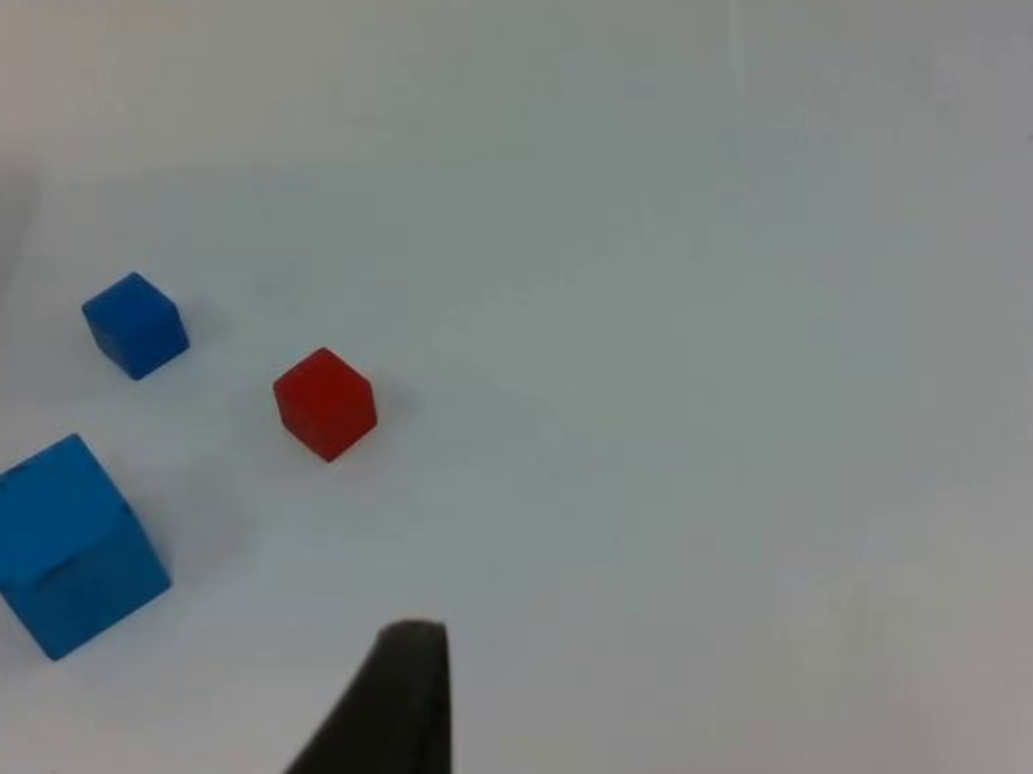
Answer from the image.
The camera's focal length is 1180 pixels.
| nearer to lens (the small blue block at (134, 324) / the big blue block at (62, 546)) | the big blue block |
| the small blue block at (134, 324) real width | 39 millimetres |
